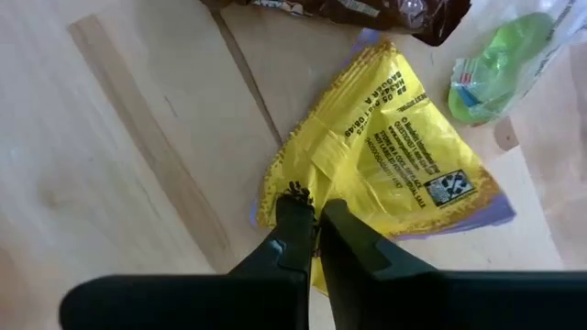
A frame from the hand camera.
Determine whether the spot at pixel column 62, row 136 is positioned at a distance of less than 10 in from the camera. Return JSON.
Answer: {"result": true}
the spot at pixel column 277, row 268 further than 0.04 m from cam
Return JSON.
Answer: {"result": true}
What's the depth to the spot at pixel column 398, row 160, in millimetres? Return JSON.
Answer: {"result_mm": 101}
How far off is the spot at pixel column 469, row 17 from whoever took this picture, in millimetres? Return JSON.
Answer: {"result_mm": 116}
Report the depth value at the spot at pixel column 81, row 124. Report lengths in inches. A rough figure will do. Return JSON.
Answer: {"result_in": 4}
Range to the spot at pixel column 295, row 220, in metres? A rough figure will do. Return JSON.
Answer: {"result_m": 0.09}
